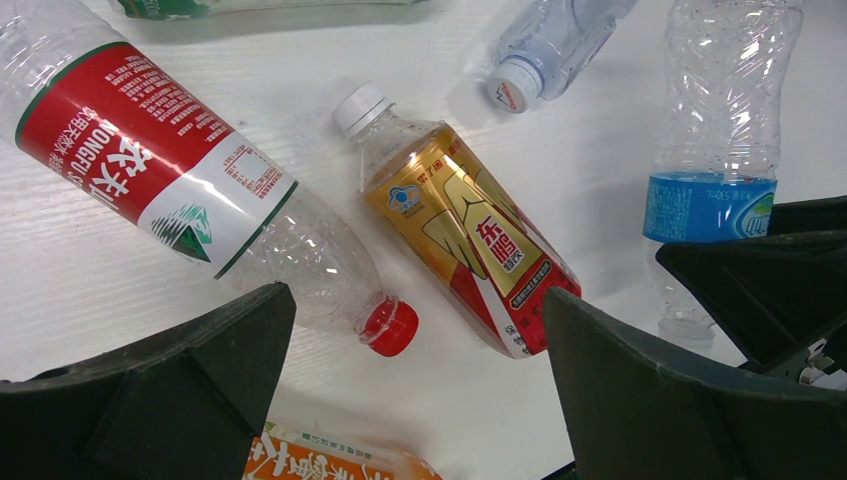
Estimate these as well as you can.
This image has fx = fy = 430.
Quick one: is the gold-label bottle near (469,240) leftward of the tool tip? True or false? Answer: False.
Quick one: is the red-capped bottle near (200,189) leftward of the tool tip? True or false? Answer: True.
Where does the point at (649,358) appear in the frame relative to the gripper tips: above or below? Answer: Below.
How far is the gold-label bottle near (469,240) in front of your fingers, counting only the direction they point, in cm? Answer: 6.7
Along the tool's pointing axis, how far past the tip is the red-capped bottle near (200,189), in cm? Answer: 4.8
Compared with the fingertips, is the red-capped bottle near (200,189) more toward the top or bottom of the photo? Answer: Top.
